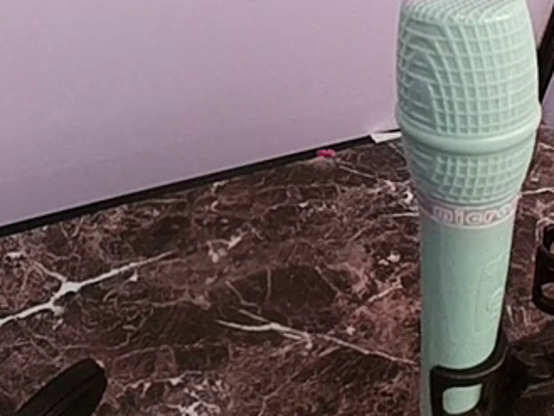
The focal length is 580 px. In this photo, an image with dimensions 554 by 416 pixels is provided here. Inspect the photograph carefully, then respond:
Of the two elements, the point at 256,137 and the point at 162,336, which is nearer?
the point at 162,336

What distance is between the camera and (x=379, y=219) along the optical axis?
608mm

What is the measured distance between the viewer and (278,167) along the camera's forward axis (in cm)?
65.0

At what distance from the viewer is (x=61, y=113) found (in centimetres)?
50.2

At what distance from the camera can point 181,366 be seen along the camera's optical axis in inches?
17.08

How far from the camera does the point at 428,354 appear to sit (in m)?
0.232

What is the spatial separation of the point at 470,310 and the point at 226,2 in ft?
1.358

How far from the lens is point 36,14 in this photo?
43.1 cm

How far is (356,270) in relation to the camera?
0.545m

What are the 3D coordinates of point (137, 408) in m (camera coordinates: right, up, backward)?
(-0.101, -0.148, -0.399)

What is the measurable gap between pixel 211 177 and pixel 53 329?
0.270 meters

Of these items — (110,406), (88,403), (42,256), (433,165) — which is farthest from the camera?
(42,256)

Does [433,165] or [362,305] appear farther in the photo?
[362,305]

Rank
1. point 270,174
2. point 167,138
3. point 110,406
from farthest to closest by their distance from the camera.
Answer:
point 270,174, point 167,138, point 110,406

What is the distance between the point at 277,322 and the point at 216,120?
23.8cm

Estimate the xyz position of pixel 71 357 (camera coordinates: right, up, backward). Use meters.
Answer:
(-0.158, -0.118, -0.420)

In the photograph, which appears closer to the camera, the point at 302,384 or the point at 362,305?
the point at 302,384

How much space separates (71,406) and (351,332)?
26.1 centimetres

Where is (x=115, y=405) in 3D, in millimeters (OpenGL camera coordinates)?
(-117, -146, -397)

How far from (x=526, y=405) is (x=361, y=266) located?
0.309 m

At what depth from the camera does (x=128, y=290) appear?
0.483 m

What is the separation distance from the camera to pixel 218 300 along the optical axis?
1.611 feet

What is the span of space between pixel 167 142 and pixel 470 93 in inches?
18.71
